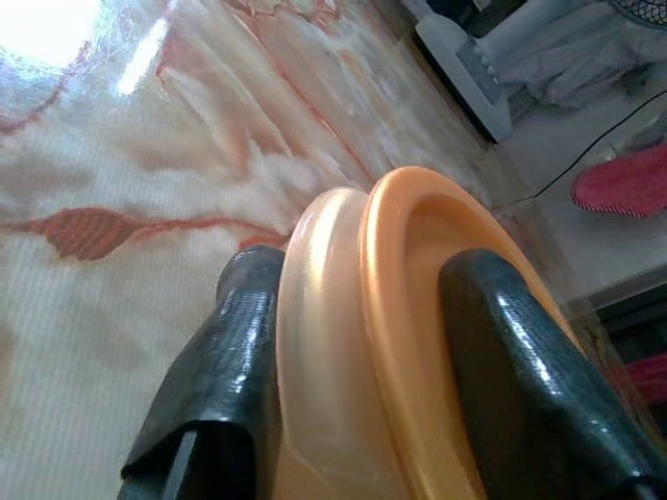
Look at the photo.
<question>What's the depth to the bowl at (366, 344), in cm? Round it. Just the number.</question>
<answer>6</answer>
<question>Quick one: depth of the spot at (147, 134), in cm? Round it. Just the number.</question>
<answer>14</answer>
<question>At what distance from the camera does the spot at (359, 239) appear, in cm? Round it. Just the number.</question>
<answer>7</answer>
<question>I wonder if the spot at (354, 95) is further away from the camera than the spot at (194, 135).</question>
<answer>Yep.</answer>
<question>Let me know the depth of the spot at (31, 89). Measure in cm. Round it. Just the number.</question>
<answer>12</answer>
